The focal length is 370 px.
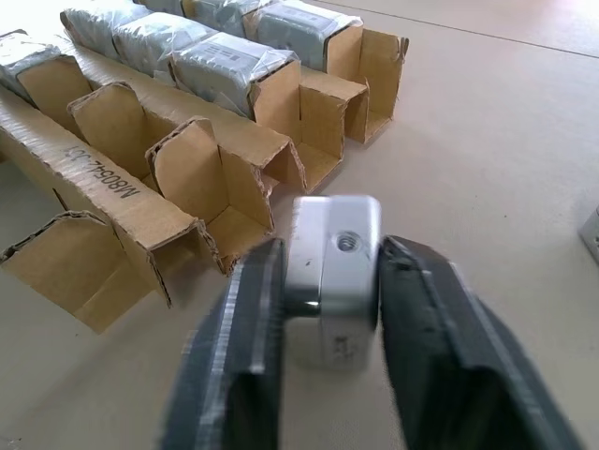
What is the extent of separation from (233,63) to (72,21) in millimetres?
119

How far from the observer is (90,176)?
0.425ft

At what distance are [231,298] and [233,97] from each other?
0.10 m

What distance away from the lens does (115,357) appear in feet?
0.39

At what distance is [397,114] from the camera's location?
0.19 meters

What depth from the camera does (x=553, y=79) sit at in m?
0.19

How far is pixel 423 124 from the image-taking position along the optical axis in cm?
18.4

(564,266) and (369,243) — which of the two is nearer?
(369,243)

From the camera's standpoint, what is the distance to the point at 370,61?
6.74 inches

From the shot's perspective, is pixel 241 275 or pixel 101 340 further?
pixel 101 340

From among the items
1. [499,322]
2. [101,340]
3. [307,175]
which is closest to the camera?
[499,322]

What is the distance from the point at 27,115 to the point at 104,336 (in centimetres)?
10.4

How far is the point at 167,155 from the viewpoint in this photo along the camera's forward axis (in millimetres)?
117

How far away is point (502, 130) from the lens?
0.573ft

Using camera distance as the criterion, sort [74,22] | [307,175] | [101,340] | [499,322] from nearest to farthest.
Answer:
[499,322] < [101,340] < [307,175] < [74,22]

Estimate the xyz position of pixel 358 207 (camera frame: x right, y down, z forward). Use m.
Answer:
(0.018, -0.004, 0.105)

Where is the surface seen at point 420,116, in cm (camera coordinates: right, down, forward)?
(6.3, -5.3, 18.7)

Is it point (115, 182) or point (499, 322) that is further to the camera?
point (115, 182)

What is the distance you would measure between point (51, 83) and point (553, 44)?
26.8 centimetres

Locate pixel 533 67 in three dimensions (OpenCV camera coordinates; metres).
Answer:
(0.132, -0.085, 0.202)

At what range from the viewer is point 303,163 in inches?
6.33

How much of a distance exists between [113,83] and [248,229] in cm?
7.8

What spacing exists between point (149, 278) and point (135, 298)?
18 millimetres
